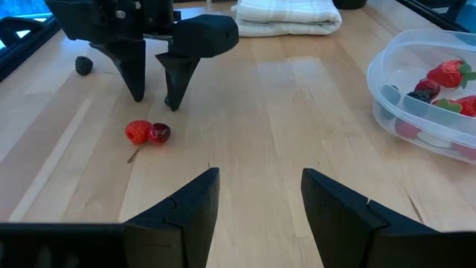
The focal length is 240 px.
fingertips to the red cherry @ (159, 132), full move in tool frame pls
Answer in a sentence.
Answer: Measured from the fingertips in the gripper frame, the red cherry @ (159, 132) lies 9.1 cm left, 2.3 cm down and 12.9 cm forward.
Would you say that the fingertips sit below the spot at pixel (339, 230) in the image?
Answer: No.
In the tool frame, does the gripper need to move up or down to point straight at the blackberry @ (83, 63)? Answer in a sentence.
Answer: To aim directly at the blackberry @ (83, 63), the end effector must shift, in its own frame, up.
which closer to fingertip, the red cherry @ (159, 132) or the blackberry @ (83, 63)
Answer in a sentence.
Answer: Out of the red cherry @ (159, 132) and the blackberry @ (83, 63), the TCP is closer to the red cherry.
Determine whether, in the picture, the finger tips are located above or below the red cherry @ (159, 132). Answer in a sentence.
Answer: The finger tips appear below the red cherry @ (159, 132) in the picture.
